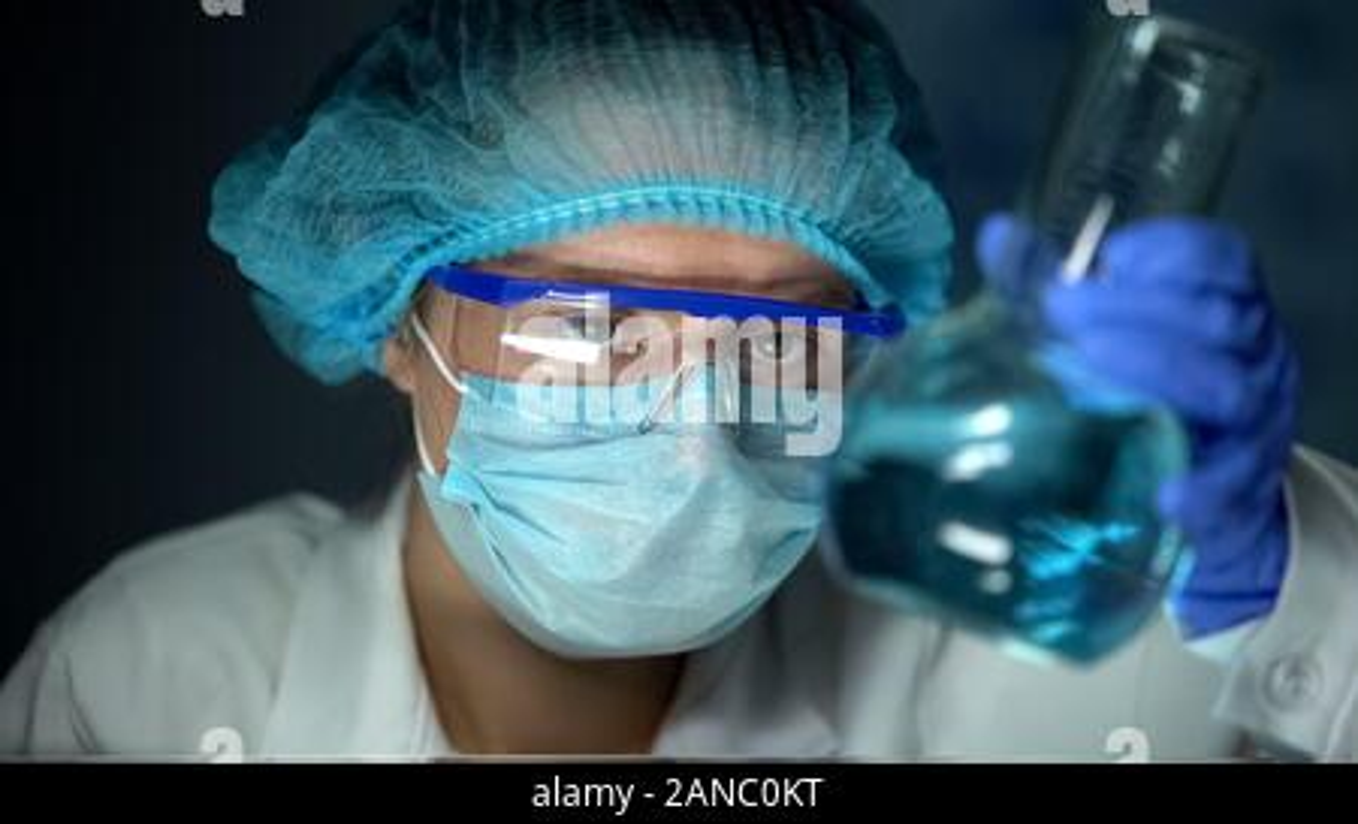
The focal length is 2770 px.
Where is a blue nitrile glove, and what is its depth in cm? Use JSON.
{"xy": [1205, 375], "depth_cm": 77.7}
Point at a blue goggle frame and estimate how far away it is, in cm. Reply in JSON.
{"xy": [662, 300], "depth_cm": 85.3}
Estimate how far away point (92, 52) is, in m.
0.907
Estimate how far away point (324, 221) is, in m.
0.898
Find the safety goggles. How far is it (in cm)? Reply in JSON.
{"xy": [647, 339], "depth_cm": 85.9}
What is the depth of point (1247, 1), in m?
0.916
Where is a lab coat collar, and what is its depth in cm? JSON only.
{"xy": [396, 704], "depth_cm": 93.8}
